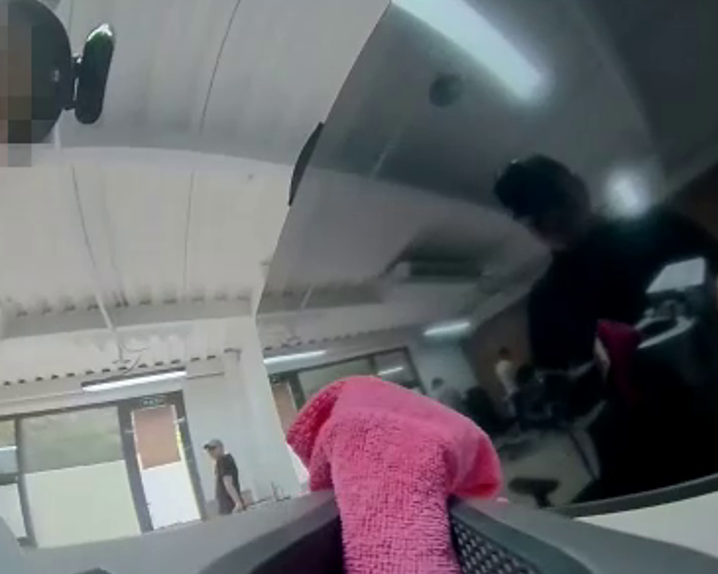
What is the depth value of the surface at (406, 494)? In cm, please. 7.8cm
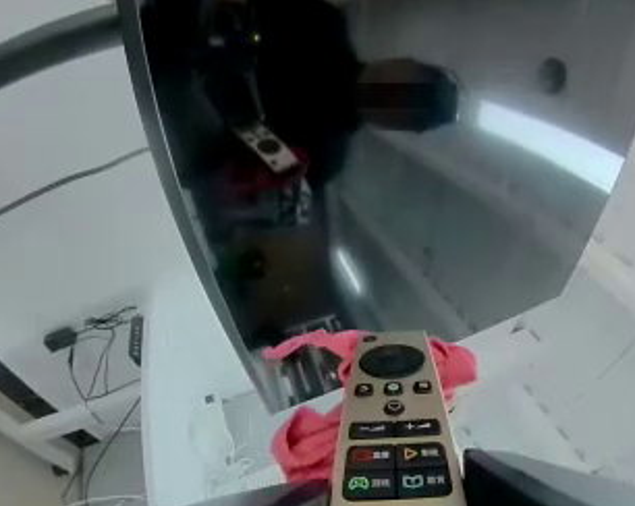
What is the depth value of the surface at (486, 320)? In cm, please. 55.4cm
